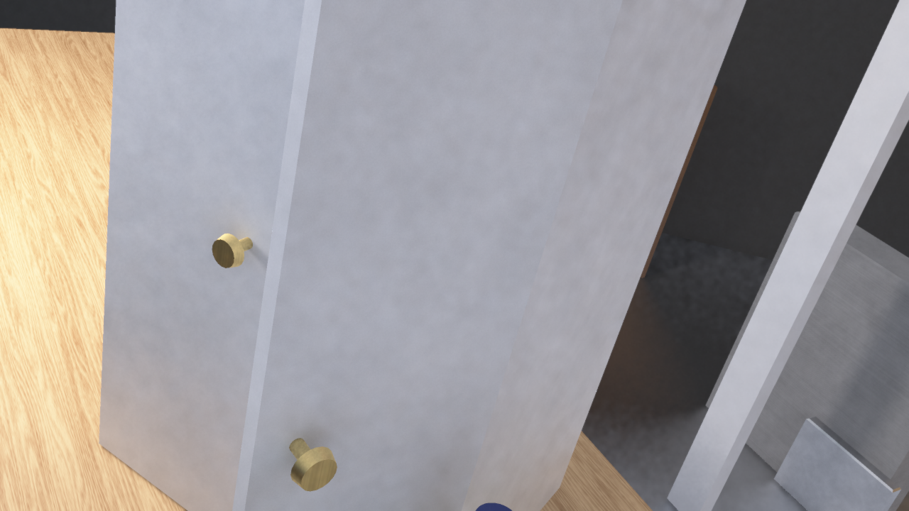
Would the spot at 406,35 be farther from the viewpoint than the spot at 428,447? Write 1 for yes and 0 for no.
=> 0
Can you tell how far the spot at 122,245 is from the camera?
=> about 820 mm
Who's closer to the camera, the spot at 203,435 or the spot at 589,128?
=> the spot at 589,128
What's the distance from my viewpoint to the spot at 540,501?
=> about 995 mm
